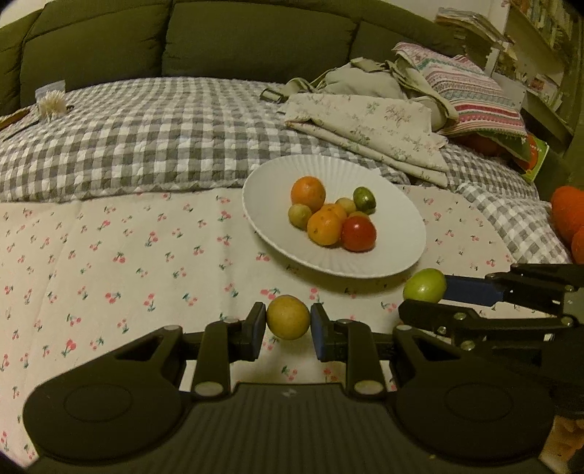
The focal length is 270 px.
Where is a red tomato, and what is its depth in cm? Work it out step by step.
Pixel: (358, 233)
Opposite edges: (358, 214), (358, 252)
Size in the image = 252 − 214 = 38 px
True size ≈ 3.9 cm
Depth = focal length × true size / size in the image = 270 × 3.9 / 38 = 27.7 cm
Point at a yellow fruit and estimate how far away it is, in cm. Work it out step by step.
Pixel: (288, 317)
Opposite edges: (288, 295), (288, 340)
Size in the image = 340 − 295 = 45 px
True size ≈ 2.5 cm
Depth = focal length × true size / size in the image = 270 × 2.5 / 45 = 15.0 cm
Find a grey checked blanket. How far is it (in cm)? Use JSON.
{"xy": [145, 134], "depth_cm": 31.1}
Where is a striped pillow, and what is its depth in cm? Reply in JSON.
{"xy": [471, 98], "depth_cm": 47.0}
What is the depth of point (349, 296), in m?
0.256
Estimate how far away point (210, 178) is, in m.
0.327
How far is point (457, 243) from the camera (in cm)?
32.9
